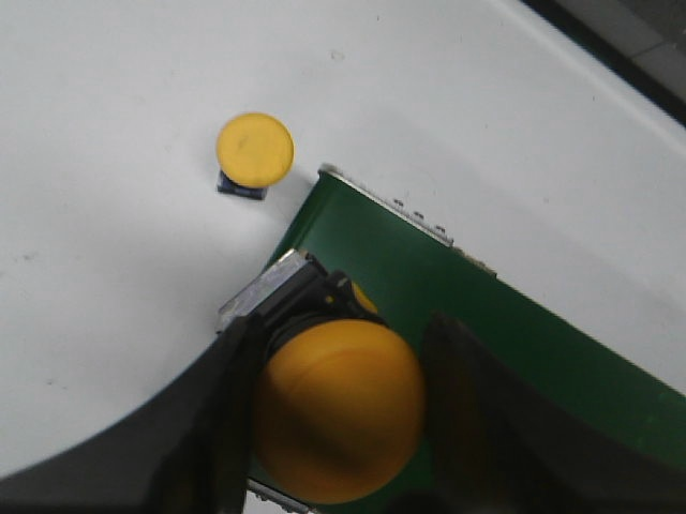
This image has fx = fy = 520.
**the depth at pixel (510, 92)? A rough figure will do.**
Roughly 15 inches from the viewpoint.

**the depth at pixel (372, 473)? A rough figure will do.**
Roughly 4 inches from the viewpoint.

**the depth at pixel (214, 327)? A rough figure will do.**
Roughly 13 inches from the viewpoint.

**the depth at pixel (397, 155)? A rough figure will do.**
Roughly 14 inches from the viewpoint.

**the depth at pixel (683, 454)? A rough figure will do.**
Roughly 12 inches from the viewpoint.

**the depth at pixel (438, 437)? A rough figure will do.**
Roughly 4 inches from the viewpoint.

